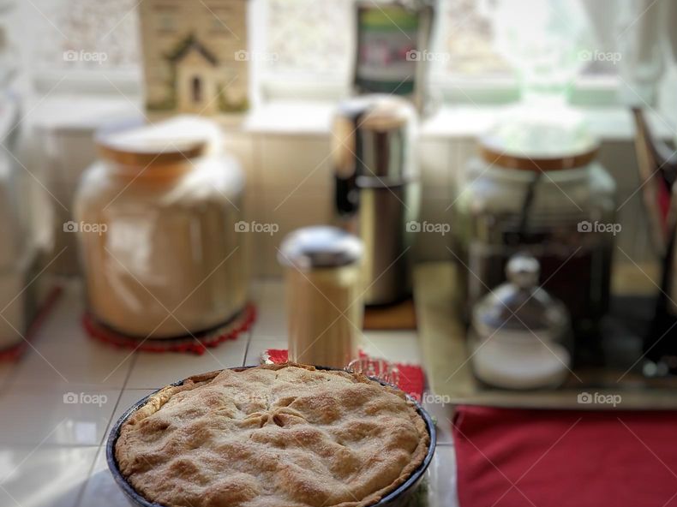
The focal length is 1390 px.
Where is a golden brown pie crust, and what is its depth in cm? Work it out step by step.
Location: (272, 445)
Endpoints: (115, 453), (428, 440)
Apparent size = sqrt((428 - 115)^2 + (453 - 440)^2) = 313 px
Real size: about 24.2 cm
Depth = focal length * real size / apparent size = 1390 * 24.2 / 313 = 107.5 cm
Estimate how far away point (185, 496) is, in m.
1.048
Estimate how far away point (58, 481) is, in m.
1.118
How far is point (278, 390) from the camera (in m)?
1.086
